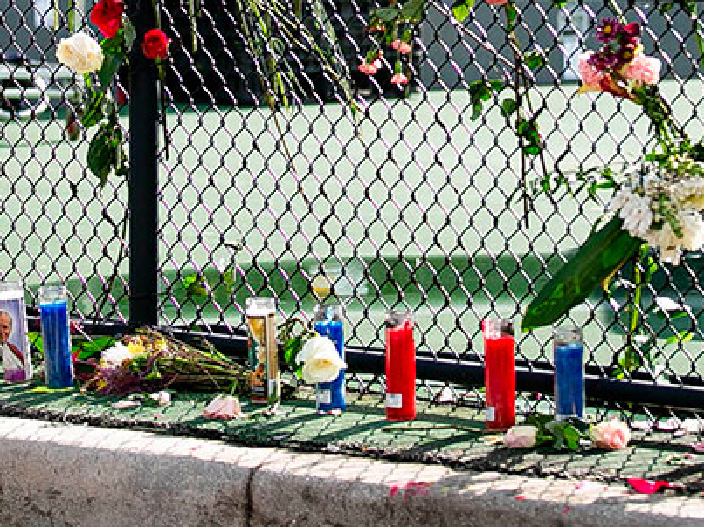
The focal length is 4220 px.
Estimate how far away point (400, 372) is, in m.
9.687
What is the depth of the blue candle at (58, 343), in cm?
1046.1
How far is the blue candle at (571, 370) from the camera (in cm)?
920.3
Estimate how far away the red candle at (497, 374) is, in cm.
941.4
